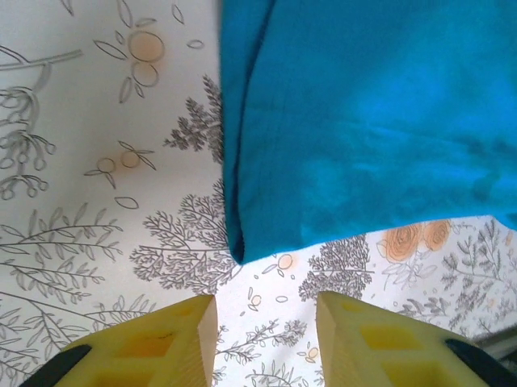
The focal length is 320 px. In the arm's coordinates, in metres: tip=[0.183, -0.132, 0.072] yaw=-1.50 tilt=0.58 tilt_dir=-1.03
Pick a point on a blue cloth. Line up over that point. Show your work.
Blue cloth: pixel (370, 109)
Going straight down, the gripper lands at: (200, 246)
Gap right in the picture ≈ 0.097 m
Gap up in the picture ≈ 0.063 m
Picture right, in the arm's axes = (cos(yaw), sin(yaw)) = (cos(-1.50), sin(-1.50)) = (0.071, -0.997)
Picture up, in the arm's axes = (-sin(yaw), cos(yaw)) = (0.997, 0.071)
Move = gap right × picture right + gap up × picture up = 0.097 × (0.071, -0.997) + 0.063 × (0.997, 0.071) = (0.070, -0.092) m
Target = tip + move = (0.183, -0.132) + (0.070, -0.092) = (0.253, -0.224) m
Distance to move = √(0.070² + (-0.092)²) = 0.116 m
Lined up before moving (within 0.02 m)? 0.116 ≥ 0.02, so no
